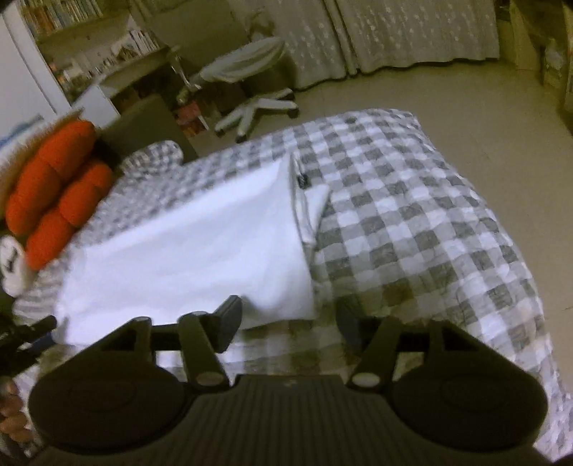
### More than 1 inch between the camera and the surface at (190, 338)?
yes

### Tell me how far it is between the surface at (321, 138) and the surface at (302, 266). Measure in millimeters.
About 206 millimeters apart.

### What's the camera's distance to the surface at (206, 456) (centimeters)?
3.4 centimeters.

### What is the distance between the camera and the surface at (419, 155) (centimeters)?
Roughly 24.4 centimeters.

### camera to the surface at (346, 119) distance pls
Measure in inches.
Roughly 12.5 inches.

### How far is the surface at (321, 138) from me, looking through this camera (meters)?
Close to 0.309 meters.

